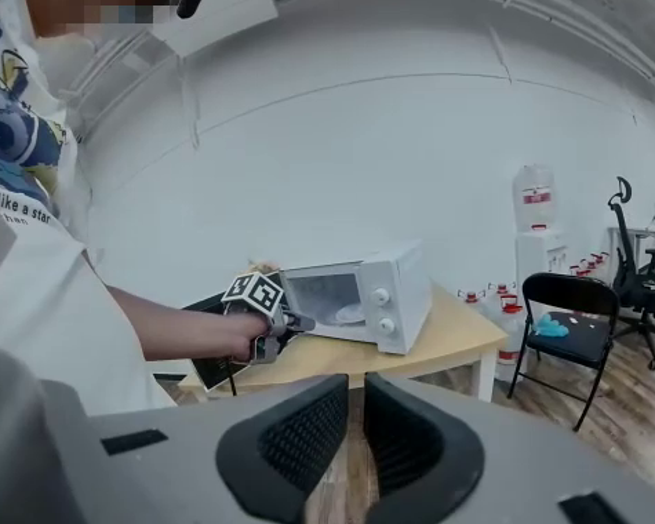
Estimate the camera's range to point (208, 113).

1.43 m

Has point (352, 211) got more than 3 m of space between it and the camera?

No

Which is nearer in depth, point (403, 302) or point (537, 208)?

Point (403, 302)

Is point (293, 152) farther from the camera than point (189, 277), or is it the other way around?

Point (189, 277)

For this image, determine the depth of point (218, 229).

1.53 m

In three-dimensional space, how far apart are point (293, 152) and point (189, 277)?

1.29 m

